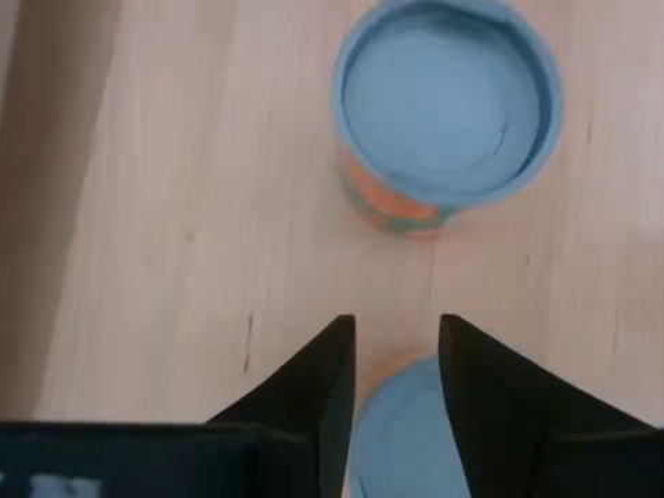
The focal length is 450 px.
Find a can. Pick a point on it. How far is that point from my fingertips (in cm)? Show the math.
Where the fingertips would meet: pixel (395, 331), depth: about 11.0 cm
Can: pixel (447, 87), depth: about 13.1 cm
Forward = object depth - fingertip depth = 13.1 - 11.0 = 2.1 cm
Right of the fingertips: about 1.7 cm
Down from the fingertips: about -6.8 cm
Straight-line distance = sqrt(forward^2 + right^2 + down^2) = sqrt(2.1^2 + 1.7^2 + (-6.8)^2) = 7.3 cm
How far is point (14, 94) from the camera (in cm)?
17.8
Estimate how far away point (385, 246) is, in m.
0.175
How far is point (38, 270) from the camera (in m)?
0.170
